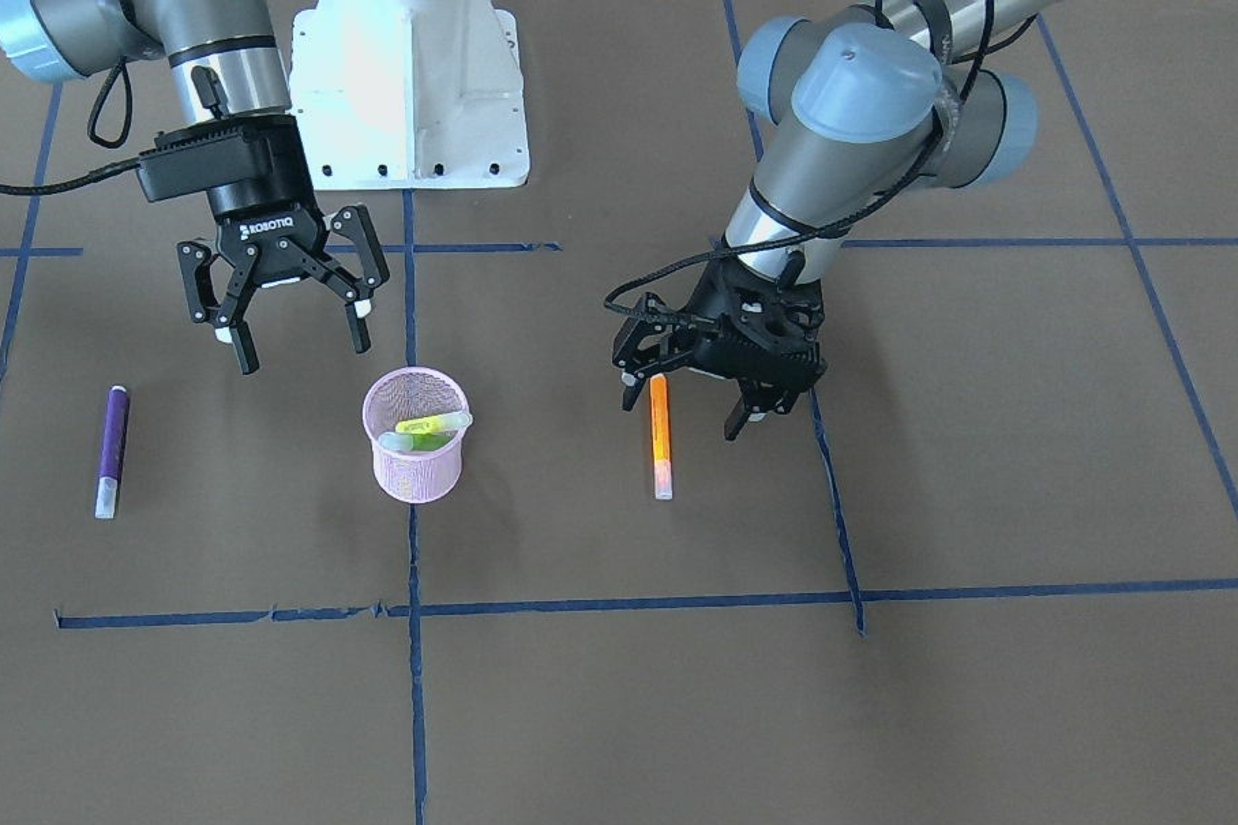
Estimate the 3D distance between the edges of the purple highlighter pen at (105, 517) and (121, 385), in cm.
13.2
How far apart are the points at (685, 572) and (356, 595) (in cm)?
29.9
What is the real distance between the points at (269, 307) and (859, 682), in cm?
66.8
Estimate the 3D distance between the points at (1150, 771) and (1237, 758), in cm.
8.3
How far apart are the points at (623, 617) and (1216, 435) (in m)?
0.65
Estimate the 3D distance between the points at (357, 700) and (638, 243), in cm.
56.5
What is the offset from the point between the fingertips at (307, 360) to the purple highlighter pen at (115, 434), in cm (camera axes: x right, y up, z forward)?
-20.9, -4.5, 16.1
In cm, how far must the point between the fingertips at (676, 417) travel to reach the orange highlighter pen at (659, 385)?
13.9
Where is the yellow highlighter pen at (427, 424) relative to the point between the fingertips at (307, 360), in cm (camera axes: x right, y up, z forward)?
8.5, -4.0, 11.7
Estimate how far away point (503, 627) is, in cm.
83.0
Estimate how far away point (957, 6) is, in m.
0.71
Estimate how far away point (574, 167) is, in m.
1.05
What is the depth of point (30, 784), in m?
0.76
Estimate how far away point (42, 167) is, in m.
1.01
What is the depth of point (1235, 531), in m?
0.90
